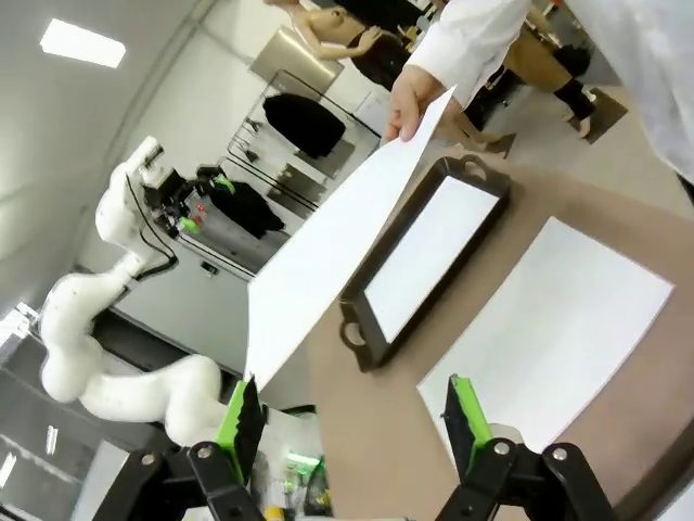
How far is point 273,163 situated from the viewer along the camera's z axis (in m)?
4.19

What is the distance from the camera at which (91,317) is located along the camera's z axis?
2.478ft

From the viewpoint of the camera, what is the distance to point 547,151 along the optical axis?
1.87 metres

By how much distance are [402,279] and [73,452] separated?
3.29 meters

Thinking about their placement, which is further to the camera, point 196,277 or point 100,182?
point 196,277

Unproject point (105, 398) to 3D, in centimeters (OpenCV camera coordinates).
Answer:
(-57.2, 29.5, 76.0)

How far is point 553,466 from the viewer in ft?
0.28

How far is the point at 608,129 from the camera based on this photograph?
148.3cm

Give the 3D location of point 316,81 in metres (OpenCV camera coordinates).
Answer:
(-0.376, -2.138, 4.018)

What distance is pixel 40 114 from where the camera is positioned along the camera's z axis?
6.304 feet

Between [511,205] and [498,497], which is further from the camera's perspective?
[511,205]

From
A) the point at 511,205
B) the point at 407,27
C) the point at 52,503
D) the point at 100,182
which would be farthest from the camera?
the point at 100,182

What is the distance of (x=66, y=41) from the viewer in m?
1.67

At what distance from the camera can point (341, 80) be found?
4009 millimetres

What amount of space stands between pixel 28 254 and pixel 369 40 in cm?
325.3

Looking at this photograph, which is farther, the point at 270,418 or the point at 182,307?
the point at 182,307

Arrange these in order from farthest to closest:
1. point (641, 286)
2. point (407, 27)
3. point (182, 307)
point (182, 307)
point (407, 27)
point (641, 286)

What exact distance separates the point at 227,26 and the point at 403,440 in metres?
4.59

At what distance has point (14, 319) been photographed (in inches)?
107.94

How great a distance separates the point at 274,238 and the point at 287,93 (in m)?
1.70

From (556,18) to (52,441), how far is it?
535.9 cm

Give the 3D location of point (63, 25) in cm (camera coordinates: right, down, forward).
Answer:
(-171.0, -147.8, 152.1)

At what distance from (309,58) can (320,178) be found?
4.629ft
